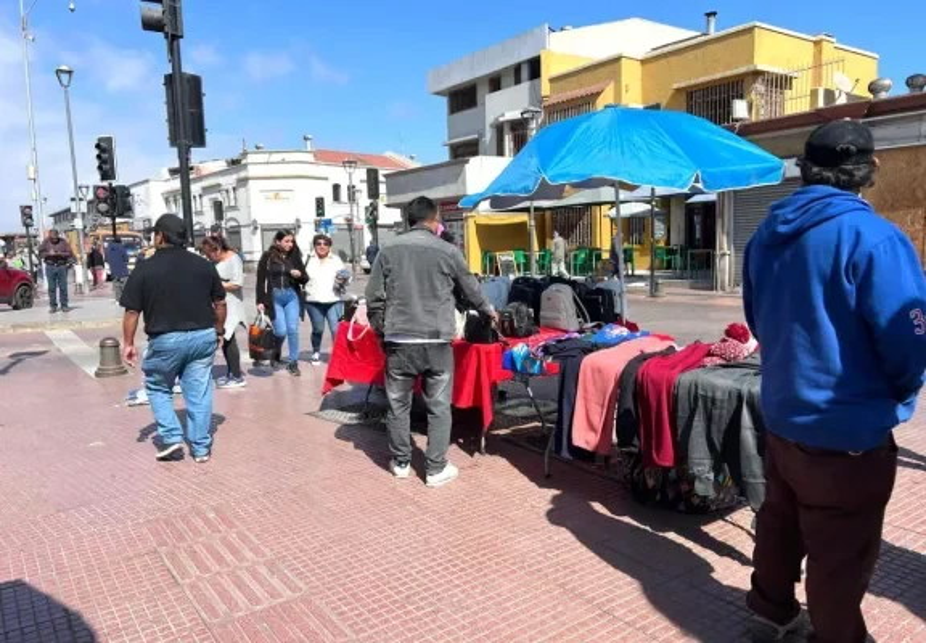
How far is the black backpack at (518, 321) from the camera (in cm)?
522.7
